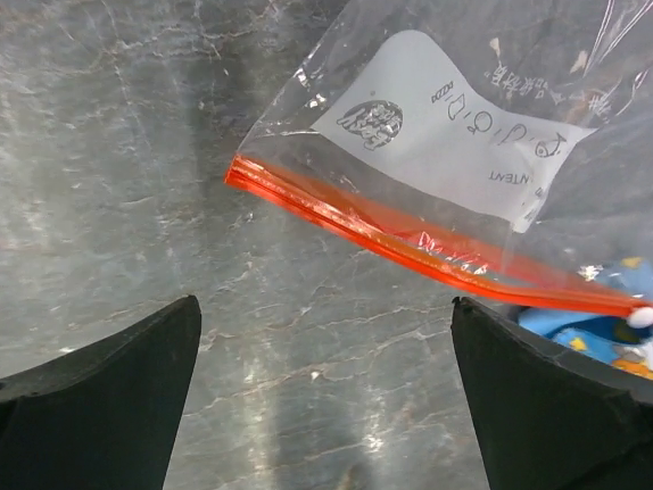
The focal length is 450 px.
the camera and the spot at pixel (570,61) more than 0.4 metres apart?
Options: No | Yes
No
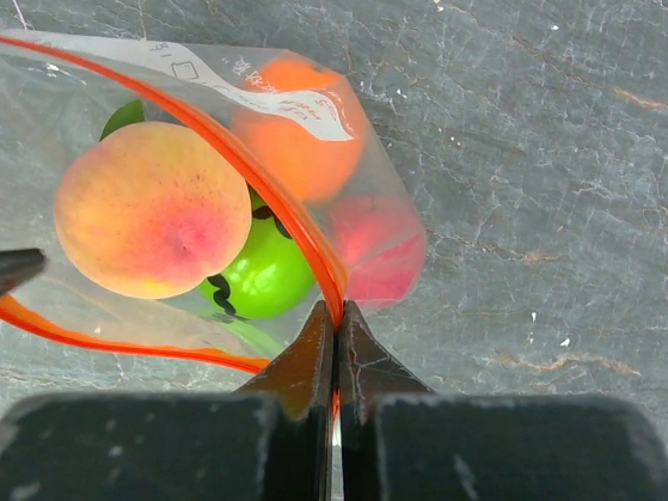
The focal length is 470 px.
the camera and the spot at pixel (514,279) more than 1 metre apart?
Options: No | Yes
No
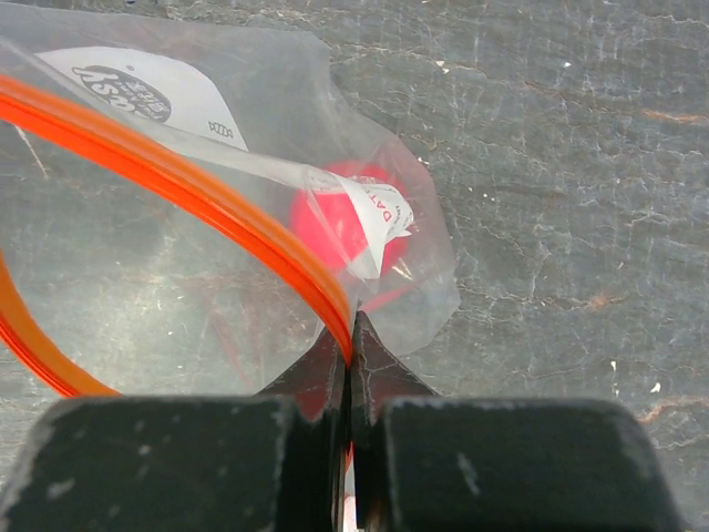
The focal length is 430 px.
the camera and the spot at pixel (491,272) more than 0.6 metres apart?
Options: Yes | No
No
